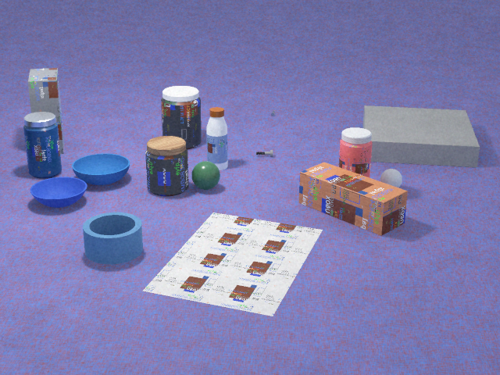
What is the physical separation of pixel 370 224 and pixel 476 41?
1579 millimetres

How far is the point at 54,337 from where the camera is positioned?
1.096 m

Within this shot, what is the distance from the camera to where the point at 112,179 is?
1554mm

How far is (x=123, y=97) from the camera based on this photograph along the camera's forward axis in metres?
2.122

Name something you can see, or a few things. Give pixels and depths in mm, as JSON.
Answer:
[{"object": "bowl", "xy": [101, 167], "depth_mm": 1635}, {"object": "jar", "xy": [182, 114], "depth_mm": 1723}]

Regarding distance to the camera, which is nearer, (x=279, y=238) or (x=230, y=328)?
(x=230, y=328)

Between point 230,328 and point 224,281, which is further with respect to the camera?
point 224,281

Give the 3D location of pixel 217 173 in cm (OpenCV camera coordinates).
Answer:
(-6.4, -2.7, 154.1)

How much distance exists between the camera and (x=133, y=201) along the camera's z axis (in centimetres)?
151.1

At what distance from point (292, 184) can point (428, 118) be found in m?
0.435

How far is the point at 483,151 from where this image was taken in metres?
1.766

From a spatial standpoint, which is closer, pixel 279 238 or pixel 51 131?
pixel 279 238

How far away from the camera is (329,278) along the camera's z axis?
1.248m

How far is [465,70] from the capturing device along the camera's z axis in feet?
7.861

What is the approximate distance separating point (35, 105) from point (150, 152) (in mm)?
337

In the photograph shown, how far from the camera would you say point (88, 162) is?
5.343ft

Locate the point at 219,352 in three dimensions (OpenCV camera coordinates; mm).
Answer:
(-41, 224, 1065)

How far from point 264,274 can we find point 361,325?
0.647 feet
